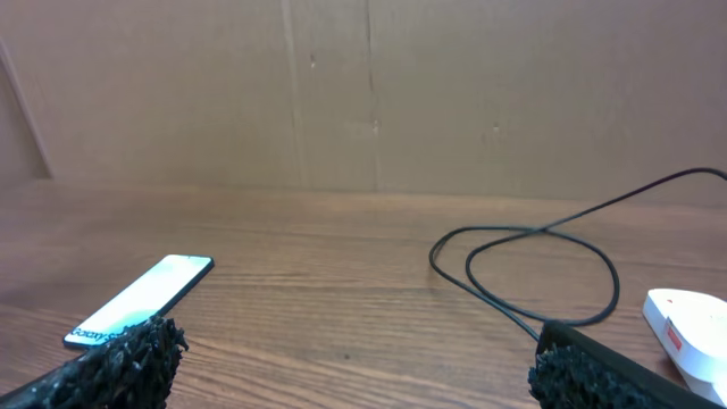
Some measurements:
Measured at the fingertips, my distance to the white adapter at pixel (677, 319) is 30.4 centimetres.
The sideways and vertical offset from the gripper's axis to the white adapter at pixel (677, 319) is 23.8 centimetres to the right and 12.3 centimetres down.
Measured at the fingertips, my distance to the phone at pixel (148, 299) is 40.4 centimetres.
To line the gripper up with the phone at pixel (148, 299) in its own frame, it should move 24.1 centimetres to the left and 19.9 centimetres down.
